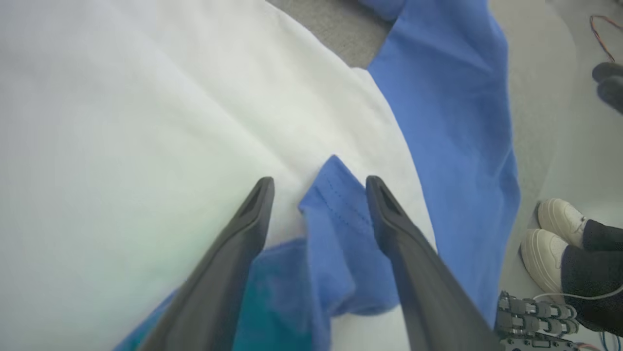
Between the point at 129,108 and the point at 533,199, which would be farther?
the point at 533,199

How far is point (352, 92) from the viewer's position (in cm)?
14.2

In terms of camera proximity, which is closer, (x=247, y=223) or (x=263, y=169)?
(x=247, y=223)

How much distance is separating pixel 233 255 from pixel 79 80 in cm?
10.8

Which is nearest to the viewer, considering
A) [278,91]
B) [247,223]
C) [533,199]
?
[247,223]

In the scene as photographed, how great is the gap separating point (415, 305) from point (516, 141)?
0.679 ft

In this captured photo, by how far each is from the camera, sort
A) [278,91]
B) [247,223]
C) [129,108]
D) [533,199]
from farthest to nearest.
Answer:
[533,199] > [278,91] > [129,108] > [247,223]

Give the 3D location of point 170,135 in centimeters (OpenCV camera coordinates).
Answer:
(-6.4, -1.4, 10.7)

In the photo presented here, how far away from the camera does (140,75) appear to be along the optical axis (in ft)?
0.36

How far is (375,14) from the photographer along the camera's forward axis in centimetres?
17.1

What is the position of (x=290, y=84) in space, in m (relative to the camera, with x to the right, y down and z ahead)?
(-0.011, -0.046, 0.134)

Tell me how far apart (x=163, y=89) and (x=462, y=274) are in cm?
19.3

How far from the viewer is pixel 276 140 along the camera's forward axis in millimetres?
122

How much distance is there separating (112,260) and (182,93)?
0.08 metres

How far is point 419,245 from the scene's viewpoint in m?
0.07

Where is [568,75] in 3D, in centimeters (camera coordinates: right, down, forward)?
(28.3, -9.9, 24.6)

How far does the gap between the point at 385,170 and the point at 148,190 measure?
11.8 cm

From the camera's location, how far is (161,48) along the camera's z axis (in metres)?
0.12

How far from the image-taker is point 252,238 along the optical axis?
0.08 metres

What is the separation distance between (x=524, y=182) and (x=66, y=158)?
0.29 metres

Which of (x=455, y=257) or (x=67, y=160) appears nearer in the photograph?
(x=67, y=160)

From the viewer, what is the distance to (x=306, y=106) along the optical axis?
0.439ft

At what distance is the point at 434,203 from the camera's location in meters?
0.15
